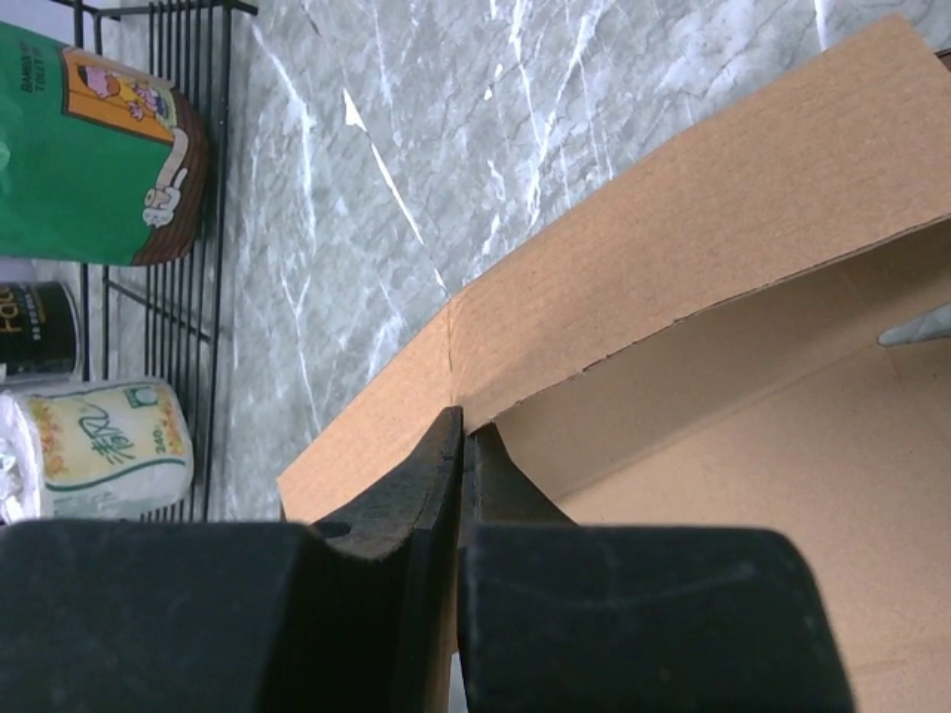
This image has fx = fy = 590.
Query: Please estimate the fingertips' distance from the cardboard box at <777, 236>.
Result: 8.3 centimetres.
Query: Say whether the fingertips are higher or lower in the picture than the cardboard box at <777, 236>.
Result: Lower.
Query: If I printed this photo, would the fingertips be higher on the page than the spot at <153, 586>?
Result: Yes.
